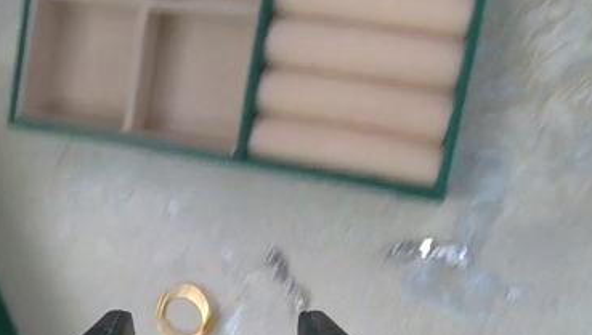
* **distance from camera to the point at [445, 77] (cm):** 22.6
* **the point at [485, 334] depth (cm):** 24.0
* **the point at [483, 64] depth from viewpoint (cm):** 24.2
* **dist the point at [445, 77] to the point at [188, 305] (cm):** 12.1
* **dist the point at [485, 334] to the point at [85, 137] (cm):** 15.7
* **the point at [448, 7] / the point at [483, 64] distance (cm):** 2.7
* **the point at [448, 7] camera range (cm):** 22.6
